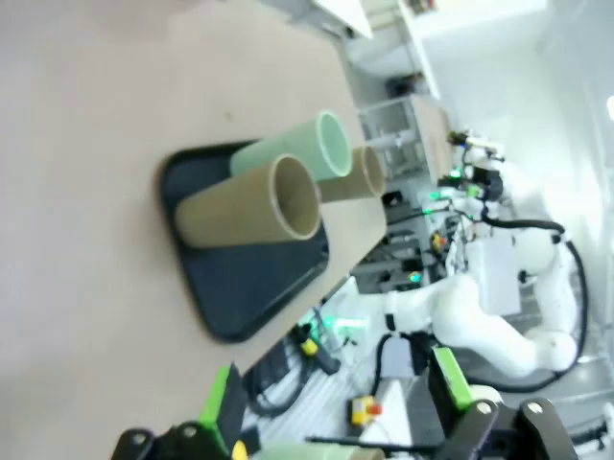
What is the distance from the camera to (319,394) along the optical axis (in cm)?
86.9

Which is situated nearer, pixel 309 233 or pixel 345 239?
pixel 309 233

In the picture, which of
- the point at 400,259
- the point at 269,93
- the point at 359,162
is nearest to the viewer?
the point at 359,162

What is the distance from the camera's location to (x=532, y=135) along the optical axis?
370.1cm

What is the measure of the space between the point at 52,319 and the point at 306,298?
426 mm

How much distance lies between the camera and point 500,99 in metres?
3.760

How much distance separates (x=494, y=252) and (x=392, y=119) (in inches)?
71.13

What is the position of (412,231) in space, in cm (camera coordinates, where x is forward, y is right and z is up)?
(231.8, 70.8, 3.0)

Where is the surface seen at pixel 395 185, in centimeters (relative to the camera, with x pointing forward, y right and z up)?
(235.9, 60.6, 34.9)

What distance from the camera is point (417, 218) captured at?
2.187 meters

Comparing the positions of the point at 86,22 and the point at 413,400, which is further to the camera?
the point at 413,400

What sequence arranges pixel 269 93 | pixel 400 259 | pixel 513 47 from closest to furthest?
1. pixel 269 93
2. pixel 400 259
3. pixel 513 47

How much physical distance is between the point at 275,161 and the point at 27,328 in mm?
282

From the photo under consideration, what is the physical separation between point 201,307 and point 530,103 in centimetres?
468.3

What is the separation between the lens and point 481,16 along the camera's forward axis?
114.98 inches

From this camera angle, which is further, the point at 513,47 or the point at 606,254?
the point at 513,47

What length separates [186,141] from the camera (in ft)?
1.417

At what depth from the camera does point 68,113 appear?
28.8 cm

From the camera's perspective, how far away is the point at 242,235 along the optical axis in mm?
353

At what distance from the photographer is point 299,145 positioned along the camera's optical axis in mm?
422

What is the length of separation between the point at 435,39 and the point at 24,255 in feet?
13.688

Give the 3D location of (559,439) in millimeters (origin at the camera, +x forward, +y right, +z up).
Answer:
(64, 67, -54)

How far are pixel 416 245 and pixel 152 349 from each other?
89.93 inches
